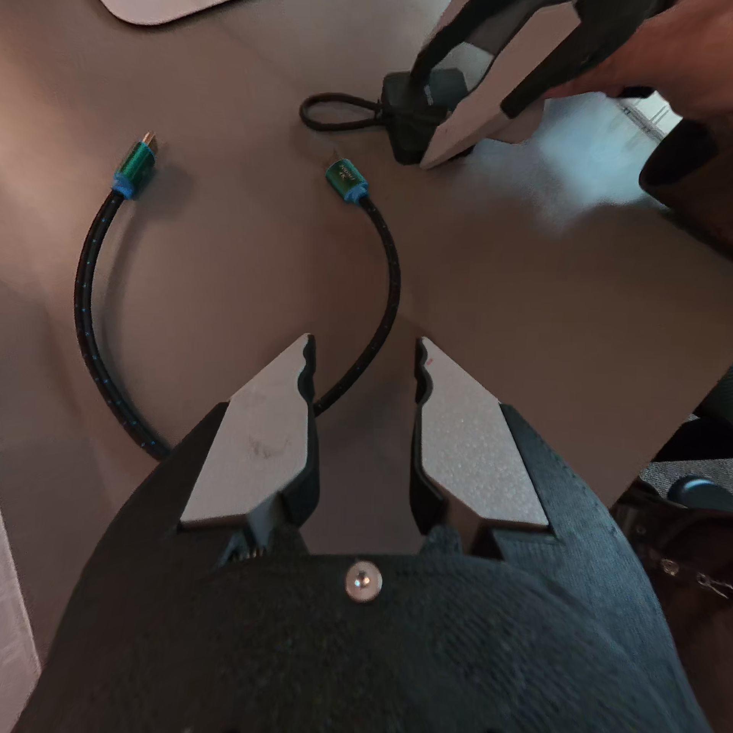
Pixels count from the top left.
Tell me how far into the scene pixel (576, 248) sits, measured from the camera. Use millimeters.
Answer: 221
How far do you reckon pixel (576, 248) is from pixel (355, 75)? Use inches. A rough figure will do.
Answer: 9
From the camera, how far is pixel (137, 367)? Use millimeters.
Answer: 170
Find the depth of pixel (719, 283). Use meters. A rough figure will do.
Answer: 0.23
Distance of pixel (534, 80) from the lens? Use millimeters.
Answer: 155
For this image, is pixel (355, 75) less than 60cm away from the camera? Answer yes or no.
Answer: yes
